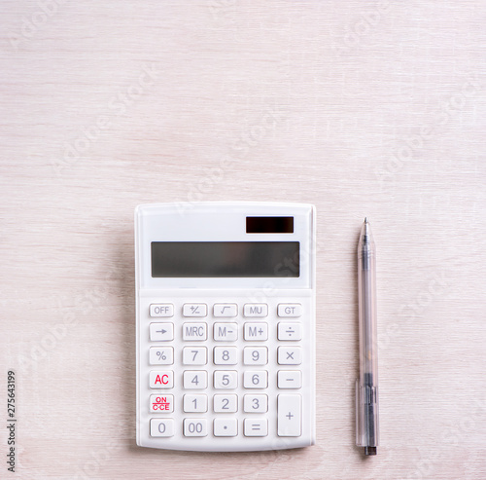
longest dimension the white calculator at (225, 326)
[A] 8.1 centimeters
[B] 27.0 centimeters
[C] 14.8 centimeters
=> C
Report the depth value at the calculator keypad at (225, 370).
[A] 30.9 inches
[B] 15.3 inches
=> B
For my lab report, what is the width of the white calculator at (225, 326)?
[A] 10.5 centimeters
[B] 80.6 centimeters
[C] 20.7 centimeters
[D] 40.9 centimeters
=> A
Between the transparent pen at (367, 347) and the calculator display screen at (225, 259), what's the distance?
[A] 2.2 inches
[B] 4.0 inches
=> B
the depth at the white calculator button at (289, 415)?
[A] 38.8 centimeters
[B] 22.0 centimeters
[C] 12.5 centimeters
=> A
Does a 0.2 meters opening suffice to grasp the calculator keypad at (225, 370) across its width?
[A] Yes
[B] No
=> A
